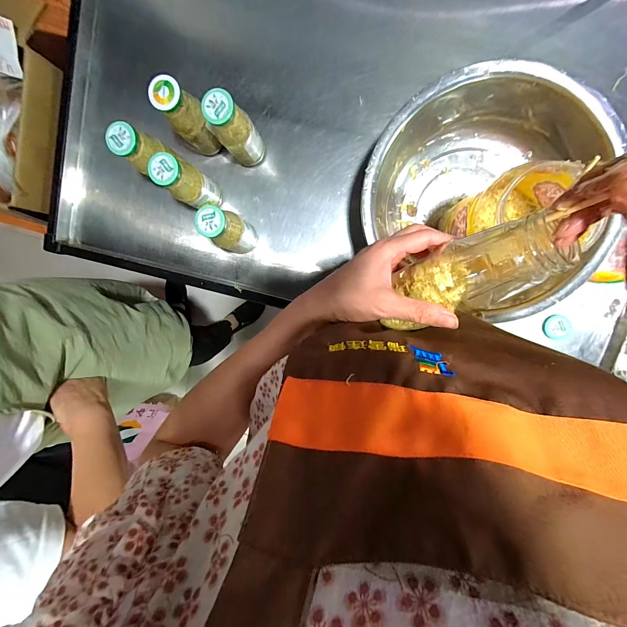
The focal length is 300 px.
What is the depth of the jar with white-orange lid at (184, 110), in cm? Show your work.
Endpoints: (153, 77), (218, 154)
Actual size ≈ 17.2 cm
Size in pixels = sqrt((218 - 153)^2 + (154 - 77)^2) = 101 px
Depth = focal length * actual size / size in pixels = 300 * 17.2 / 101 = 51.1 cm
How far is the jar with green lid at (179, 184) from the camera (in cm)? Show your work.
Endpoints: (151, 156), (220, 205)
Actual size ≈ 15.0 cm
Size in pixels = sqrt((220 - 151)^2 + (205 - 156)^2) = 85 px
Depth = focal length * actual size / size in pixels = 300 * 15.0 / 85 = 52.9 cm
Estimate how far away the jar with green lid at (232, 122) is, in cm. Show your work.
Endpoints: (204, 94), (262, 162)
Actual size ≈ 15.3 cm
Size in pixels = sqrt((262 - 204)^2 + (162 - 94)^2) = 89 px
Depth = focal length * actual size / size in pixels = 300 * 15.3 / 89 = 51.6 cm
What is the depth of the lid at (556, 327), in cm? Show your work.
Endpoints: (541, 327), (571, 327)
Actual size ≈ 5.7 cm
Size in pixels = 571 - 541 = 30 px
Depth = focal length * actual size / size in pixels = 300 * 5.7 / 30 = 57.0 cm
